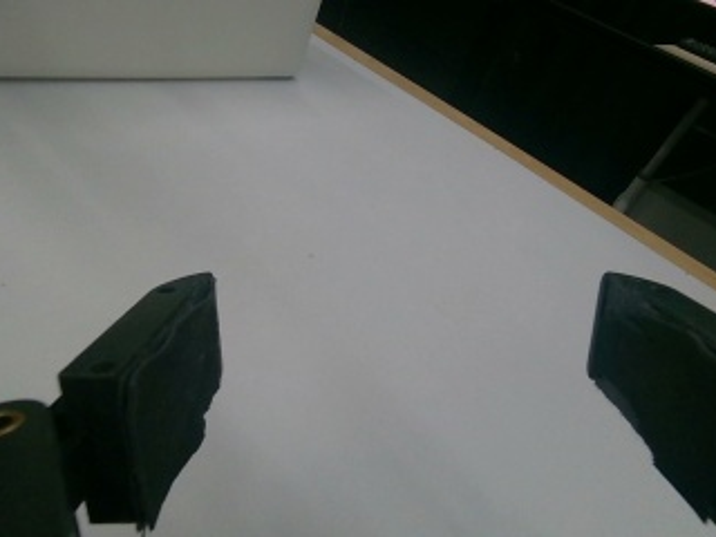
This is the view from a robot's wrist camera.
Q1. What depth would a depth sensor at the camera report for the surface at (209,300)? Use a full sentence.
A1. The surface at (209,300) is at a depth of 91 millimetres.

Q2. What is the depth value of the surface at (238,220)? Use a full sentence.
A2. From where the picture was taken, the surface at (238,220) is about 268 millimetres away.

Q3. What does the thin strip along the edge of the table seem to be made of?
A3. It seems to be made of wood or a wood-coloured edging.

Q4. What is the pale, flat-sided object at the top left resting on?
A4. The white tabletop

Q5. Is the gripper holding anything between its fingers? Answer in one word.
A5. No

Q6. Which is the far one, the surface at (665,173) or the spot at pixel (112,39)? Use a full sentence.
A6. Of the surface at (665,173) and the spot at pixel (112,39), the more remote from the camera is the surface at (665,173).

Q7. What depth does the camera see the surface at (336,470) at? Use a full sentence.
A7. The z-distance from the camera to the surface at (336,470) is 176 millimetres.

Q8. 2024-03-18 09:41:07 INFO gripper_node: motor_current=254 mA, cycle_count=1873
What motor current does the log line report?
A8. The log line reports a motor current of 254 mA.

